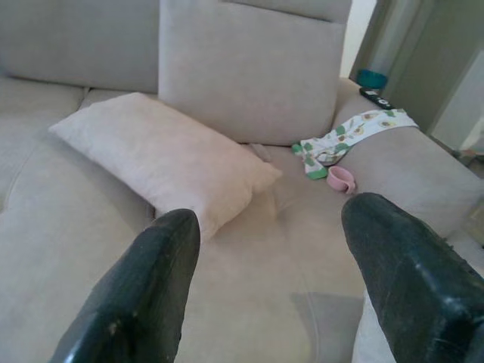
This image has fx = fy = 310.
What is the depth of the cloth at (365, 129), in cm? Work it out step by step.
Actual size: about 37.5 cm
Endpoints: (304, 164), (402, 110)
Size in the image = sqrt((402 - 304)^2 + (164 - 110)^2) = 112 px
Distance = focal length * actual size / size in the image = 310 * 37.5 / 112 = 103.8 cm
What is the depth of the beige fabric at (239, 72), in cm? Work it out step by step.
Actual size: about 57.6 cm
Endpoints: (160, 62), (337, 85)
Size in the image = sqrt((337 - 160)^2 + (85 - 62)^2) = 178 px
Distance = focal length * actual size / size in the image = 310 * 57.6 / 178 = 100.3 cm
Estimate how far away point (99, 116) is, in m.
0.76
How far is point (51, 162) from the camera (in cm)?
75.2
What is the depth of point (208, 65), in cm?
90.1
